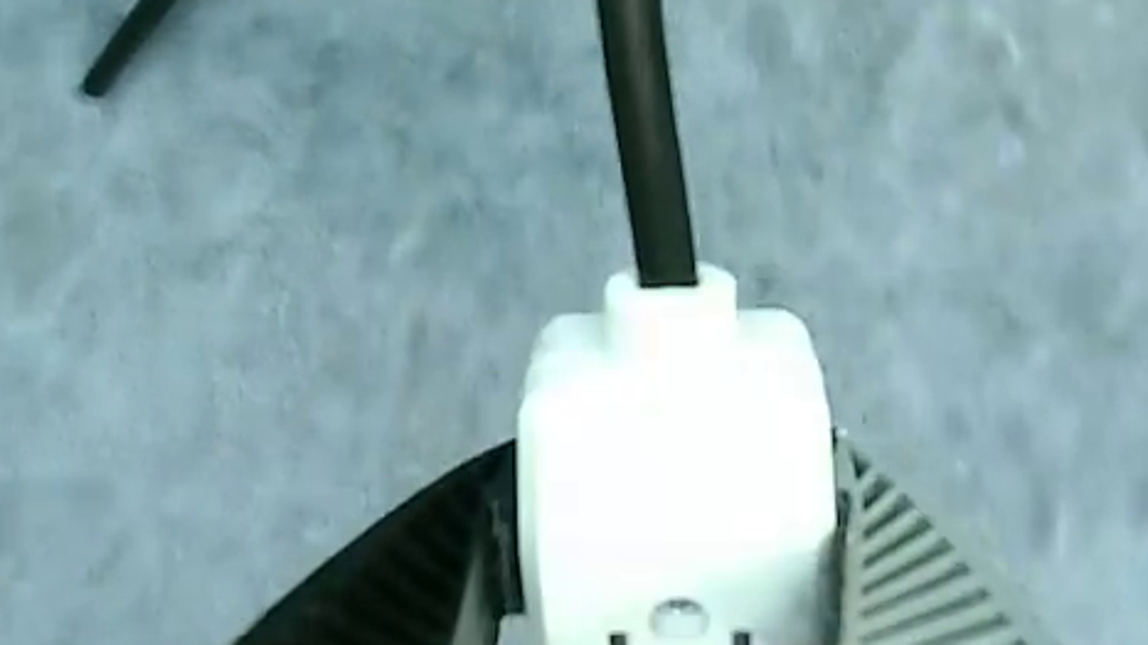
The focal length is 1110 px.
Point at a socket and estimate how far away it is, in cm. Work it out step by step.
Pixel: (671, 555)
Endpoints: (521, 528), (833, 528)
Size in pixels = 833 - 521 = 312 px
Actual size ≈ 3.1 cm
Depth = focal length · actual size / size in pixels = 1110 · 3.1 / 312 = 11.0 cm
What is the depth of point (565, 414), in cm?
10.9
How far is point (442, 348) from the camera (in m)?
0.179
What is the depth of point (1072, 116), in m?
0.159
